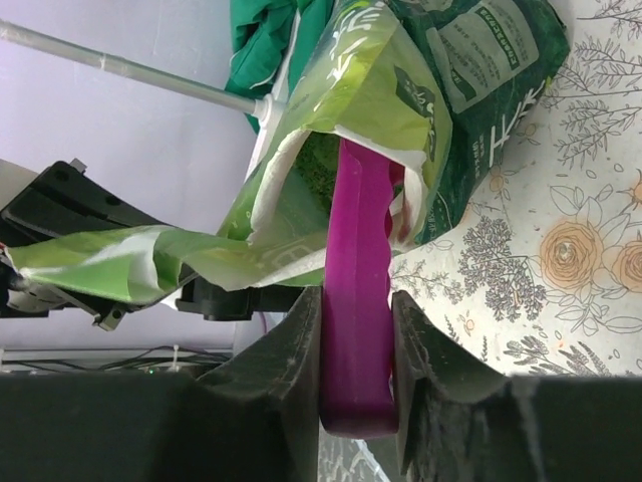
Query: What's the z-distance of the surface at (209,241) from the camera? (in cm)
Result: The surface at (209,241) sits about 19 cm away.
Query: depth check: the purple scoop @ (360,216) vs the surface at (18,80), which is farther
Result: The surface at (18,80) is deeper.
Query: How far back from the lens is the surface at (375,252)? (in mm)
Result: The surface at (375,252) sits about 144 mm away.
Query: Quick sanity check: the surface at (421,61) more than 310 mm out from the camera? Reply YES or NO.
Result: NO
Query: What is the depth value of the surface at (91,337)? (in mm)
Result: I'd estimate 799 mm.
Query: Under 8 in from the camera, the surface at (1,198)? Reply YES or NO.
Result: NO
